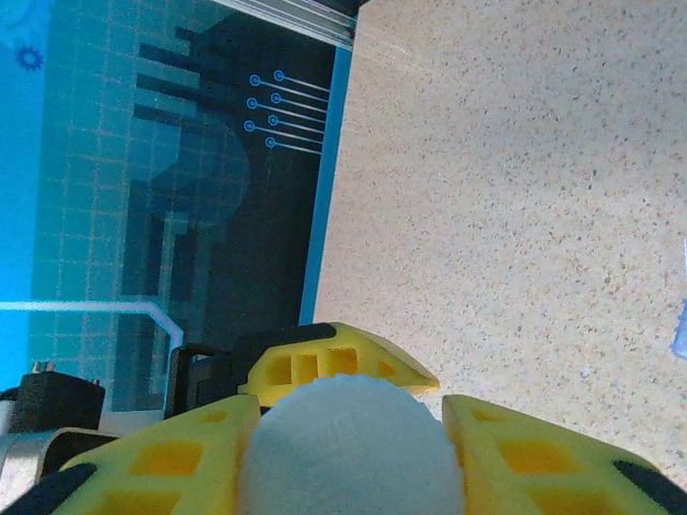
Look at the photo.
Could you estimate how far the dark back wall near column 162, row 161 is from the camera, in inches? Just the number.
24.8
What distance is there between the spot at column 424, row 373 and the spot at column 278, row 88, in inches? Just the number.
26.1
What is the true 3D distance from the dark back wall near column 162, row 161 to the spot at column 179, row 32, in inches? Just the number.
7.5
